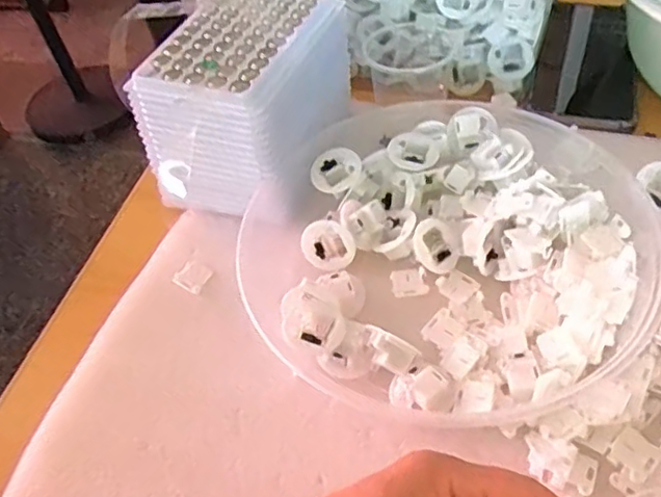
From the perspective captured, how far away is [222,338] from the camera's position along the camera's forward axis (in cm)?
36.4

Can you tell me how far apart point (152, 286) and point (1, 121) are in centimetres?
126.6

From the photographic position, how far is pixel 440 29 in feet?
1.502

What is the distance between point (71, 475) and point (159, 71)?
23.0cm

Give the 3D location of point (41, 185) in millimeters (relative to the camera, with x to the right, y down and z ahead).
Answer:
(-649, -142, 1445)

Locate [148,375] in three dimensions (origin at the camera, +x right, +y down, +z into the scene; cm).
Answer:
(-9.8, 6.8, 34.4)

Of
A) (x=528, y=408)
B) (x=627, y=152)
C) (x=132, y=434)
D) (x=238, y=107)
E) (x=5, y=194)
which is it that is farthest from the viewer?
(x=5, y=194)

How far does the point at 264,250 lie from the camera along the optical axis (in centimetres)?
39.1

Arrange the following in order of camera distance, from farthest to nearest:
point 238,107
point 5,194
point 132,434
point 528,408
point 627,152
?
point 5,194 > point 627,152 > point 238,107 > point 132,434 > point 528,408

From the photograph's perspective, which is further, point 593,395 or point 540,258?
point 540,258

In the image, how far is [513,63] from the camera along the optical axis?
1.530ft

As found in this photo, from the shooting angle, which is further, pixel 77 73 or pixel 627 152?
pixel 77 73

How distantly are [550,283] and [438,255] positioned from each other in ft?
0.218

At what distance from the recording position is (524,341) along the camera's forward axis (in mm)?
328

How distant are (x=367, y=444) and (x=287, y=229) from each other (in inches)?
5.80

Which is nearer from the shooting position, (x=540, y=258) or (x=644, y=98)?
(x=540, y=258)

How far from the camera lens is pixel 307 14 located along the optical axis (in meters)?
0.405

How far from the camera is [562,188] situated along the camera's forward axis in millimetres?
385

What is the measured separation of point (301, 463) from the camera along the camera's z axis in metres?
0.315

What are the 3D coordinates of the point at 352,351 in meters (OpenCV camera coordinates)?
(0.012, 0.055, 0.333)

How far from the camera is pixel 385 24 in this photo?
465 mm

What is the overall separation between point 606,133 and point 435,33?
143mm

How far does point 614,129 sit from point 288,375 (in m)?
0.290
